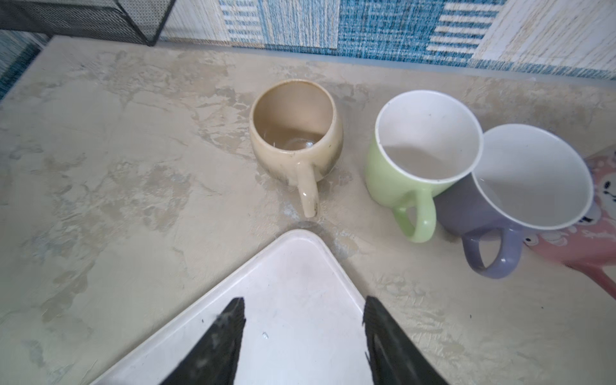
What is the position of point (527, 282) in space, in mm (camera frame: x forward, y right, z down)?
(222, 229, 89)

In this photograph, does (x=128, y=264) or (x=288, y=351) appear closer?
(x=288, y=351)

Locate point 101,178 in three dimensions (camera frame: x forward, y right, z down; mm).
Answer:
(311, -292, -15)

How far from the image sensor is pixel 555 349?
20.2 centimetres

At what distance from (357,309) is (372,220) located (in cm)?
9.2

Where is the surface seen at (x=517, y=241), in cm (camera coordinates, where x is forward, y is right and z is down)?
(16.8, 16.6, 3.7)

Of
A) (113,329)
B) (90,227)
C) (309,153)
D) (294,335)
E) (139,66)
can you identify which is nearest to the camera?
(309,153)

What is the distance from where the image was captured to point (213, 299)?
0.24 meters

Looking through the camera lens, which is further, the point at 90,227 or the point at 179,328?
the point at 90,227

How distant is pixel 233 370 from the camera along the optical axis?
0.08 meters

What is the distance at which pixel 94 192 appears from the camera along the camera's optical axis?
0.998 feet

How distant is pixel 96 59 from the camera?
40.6 cm

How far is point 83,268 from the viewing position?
0.879ft

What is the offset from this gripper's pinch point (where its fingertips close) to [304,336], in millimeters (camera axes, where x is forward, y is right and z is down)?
(125, 2, 89)

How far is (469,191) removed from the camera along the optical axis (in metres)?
0.18

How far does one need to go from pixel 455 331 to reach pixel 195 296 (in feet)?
0.90

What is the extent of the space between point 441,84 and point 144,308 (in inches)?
18.58

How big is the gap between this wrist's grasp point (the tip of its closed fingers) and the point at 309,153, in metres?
0.13

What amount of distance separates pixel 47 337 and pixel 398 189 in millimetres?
407

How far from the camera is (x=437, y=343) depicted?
21.1 centimetres

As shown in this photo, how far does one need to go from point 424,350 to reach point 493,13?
39.4 cm

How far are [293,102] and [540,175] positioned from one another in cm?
24.5

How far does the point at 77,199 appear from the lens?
0.30 meters

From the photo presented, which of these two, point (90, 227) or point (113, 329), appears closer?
point (113, 329)

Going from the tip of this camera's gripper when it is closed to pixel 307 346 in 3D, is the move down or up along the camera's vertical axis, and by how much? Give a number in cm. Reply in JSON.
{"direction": "down", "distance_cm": 9.7}

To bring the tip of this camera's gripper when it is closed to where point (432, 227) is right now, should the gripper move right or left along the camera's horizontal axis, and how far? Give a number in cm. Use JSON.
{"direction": "right", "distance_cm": 9.8}

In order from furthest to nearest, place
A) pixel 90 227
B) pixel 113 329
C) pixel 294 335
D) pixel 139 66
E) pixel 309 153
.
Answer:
pixel 139 66 → pixel 90 227 → pixel 113 329 → pixel 294 335 → pixel 309 153
